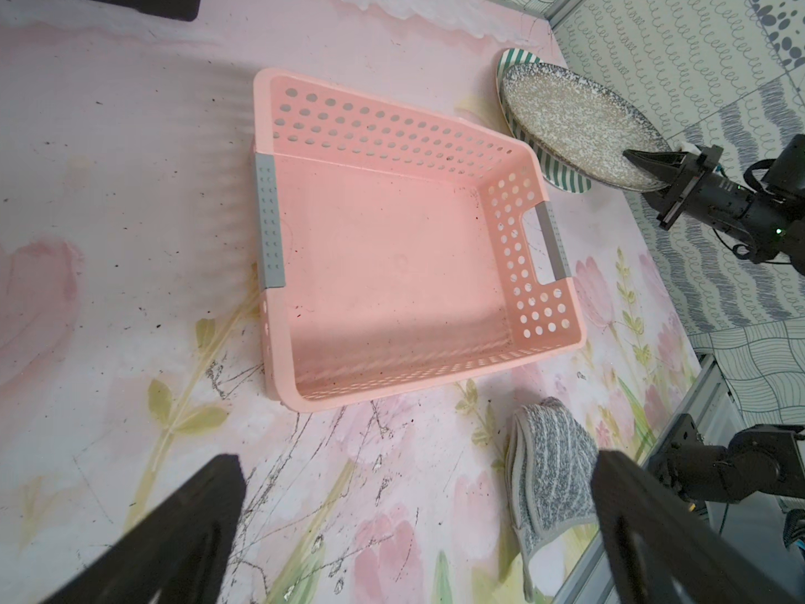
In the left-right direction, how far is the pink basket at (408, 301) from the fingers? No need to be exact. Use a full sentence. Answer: The side-to-side move that centers the gripper on the pink basket at (408, 301) is 8 mm left.
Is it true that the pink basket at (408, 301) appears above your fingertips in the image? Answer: Yes.
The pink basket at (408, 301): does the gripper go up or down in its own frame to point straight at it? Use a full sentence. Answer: To aim directly at the pink basket at (408, 301), the end effector must shift, in its own frame, down.
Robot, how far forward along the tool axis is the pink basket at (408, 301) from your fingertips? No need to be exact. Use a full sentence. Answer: Along the gripper's pointing direction, the pink basket at (408, 301) lies ahead of the fingertips by 237 mm.
